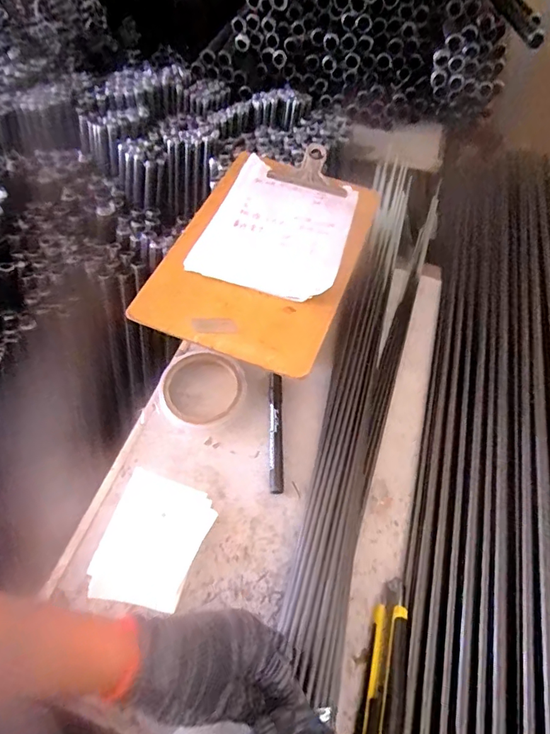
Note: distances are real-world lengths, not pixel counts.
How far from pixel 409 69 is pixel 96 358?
0.69m

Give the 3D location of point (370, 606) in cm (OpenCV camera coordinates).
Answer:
(8.9, 22.3, 43.9)

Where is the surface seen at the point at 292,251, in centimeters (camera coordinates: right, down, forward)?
(1.9, -12.7, 50.9)

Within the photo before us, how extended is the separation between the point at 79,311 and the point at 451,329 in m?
0.53

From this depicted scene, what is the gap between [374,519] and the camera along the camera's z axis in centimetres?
47.9

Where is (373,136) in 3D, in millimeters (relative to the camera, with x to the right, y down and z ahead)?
(175, -408, 812)

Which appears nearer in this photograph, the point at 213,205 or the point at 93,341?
the point at 213,205

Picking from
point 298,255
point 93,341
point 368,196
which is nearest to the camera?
point 298,255

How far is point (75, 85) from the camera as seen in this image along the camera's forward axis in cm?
81.0

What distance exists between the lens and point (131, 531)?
1.506 ft

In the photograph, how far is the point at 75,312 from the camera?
699 mm

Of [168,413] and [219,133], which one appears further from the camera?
[219,133]

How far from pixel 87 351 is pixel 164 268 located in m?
0.30

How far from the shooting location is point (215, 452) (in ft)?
1.68

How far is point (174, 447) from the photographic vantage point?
51.2cm

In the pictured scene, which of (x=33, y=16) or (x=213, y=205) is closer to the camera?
(x=213, y=205)

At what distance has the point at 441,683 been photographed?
39.7cm

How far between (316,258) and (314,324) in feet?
0.28

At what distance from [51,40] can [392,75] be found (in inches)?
24.52

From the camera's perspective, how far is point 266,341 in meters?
0.45

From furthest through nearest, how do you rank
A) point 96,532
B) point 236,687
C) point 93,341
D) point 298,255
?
1. point 93,341
2. point 298,255
3. point 96,532
4. point 236,687

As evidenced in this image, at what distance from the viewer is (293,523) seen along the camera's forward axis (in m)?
0.47

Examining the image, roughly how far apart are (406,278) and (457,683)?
0.45 meters
